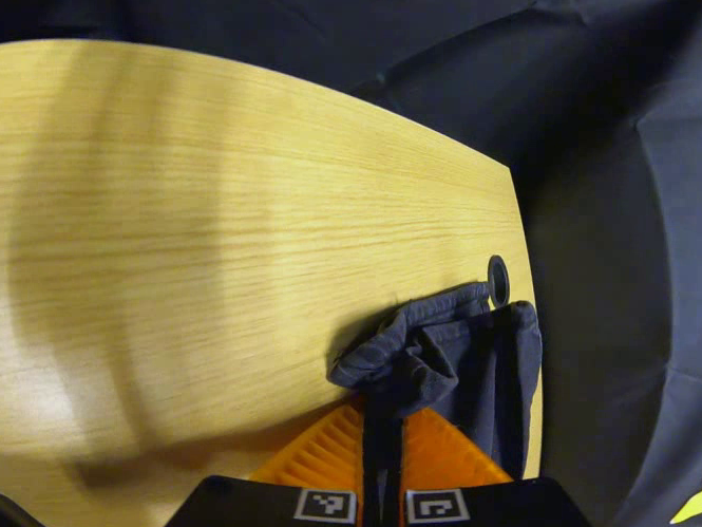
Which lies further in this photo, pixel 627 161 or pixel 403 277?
pixel 627 161

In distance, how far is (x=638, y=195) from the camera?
0.847 feet

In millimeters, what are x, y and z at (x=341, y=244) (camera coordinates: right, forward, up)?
(-5, 159, 10)

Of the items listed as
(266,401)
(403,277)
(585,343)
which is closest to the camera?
(266,401)

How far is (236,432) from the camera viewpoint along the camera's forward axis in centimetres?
10.7

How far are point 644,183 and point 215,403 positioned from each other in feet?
1.365

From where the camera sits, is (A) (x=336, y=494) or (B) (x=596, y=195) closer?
(A) (x=336, y=494)

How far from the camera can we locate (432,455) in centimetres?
9.2

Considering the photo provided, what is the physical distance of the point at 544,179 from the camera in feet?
1.117

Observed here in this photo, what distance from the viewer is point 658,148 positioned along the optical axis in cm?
22.7

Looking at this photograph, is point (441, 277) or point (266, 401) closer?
point (266, 401)

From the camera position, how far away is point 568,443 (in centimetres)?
34.2

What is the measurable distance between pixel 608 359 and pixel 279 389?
387mm

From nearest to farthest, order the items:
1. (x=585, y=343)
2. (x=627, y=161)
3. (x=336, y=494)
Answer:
(x=336, y=494) < (x=627, y=161) < (x=585, y=343)

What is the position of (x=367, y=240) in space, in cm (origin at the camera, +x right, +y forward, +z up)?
(0.9, 17.2, 1.3)

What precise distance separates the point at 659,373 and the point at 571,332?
13.8 centimetres

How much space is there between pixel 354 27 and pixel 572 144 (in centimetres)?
34.3

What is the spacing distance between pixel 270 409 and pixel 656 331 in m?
0.399

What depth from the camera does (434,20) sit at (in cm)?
34.0

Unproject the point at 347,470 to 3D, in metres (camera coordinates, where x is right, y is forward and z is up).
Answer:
(-0.003, 0.086, -0.072)

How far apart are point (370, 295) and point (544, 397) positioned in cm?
37.0

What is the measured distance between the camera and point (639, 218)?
0.262 m

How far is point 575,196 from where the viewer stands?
315 mm
